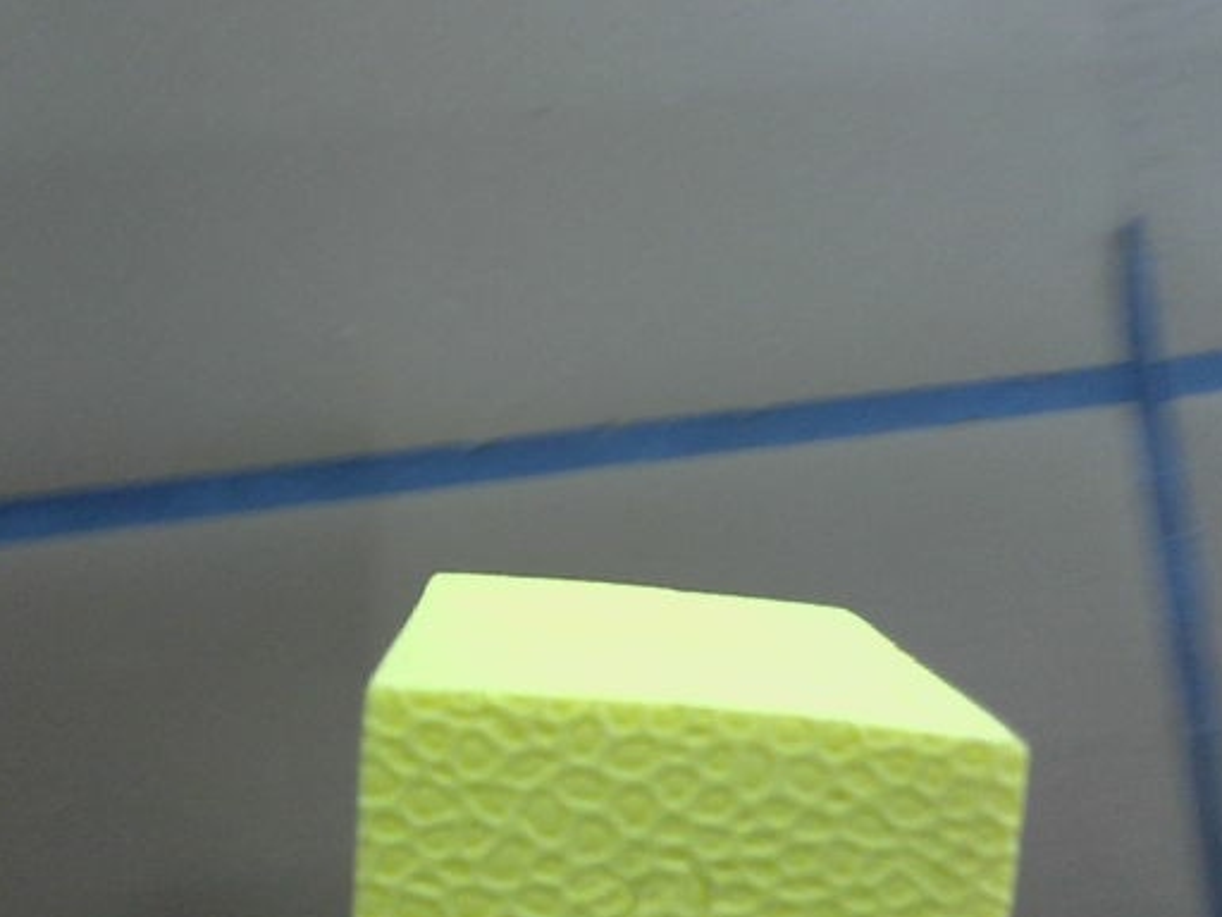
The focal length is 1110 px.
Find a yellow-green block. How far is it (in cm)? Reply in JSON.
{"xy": [607, 767], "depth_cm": 11.3}
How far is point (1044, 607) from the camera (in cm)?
26.2
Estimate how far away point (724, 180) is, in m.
0.268
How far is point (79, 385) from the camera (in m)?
0.246
